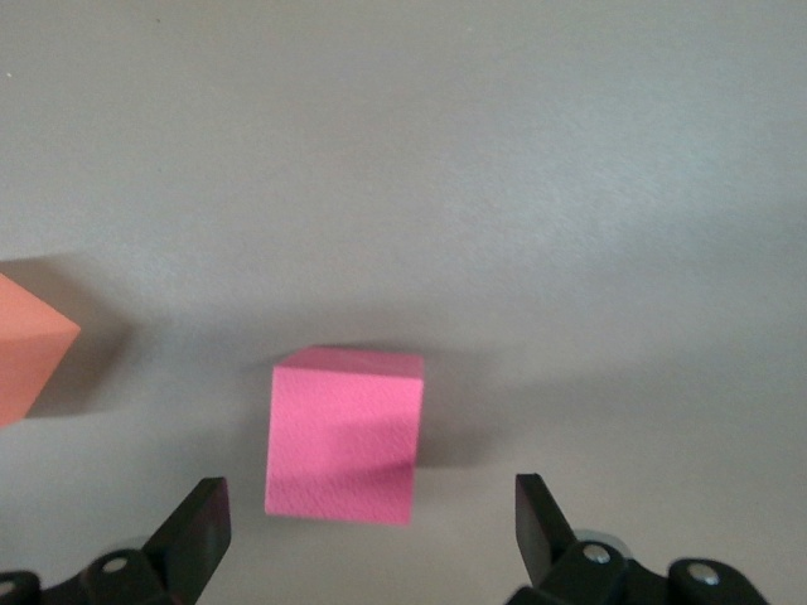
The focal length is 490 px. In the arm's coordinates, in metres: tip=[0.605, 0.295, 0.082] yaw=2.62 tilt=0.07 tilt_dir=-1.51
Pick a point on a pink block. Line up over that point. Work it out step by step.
Pink block: at (346, 403)
Where the gripper would land: (381, 453)
Gap right in the picture ≈ -0.013 m
Gap up in the picture ≈ 0.019 m
Picture right, in the arm's axes = (cos(yaw), sin(yaw)) = (cos(2.62), sin(2.62)) = (-0.867, 0.498)
Picture up, in the arm's axes = (-sin(yaw), cos(yaw)) = (-0.498, -0.867)
Move = gap right × picture right + gap up × picture up = -0.013 × (-0.867, 0.498) + 0.019 × (-0.498, -0.867) = (0.002, -0.023) m
New position = tip + move = (0.605, 0.295) + (0.002, -0.023) = (0.607, 0.272) m
Length of the move = √(0.002² + (-0.023)²) = 0.023 m
Already lined up (within 0.02 m)? 0.023 ≥ 0.02, so no
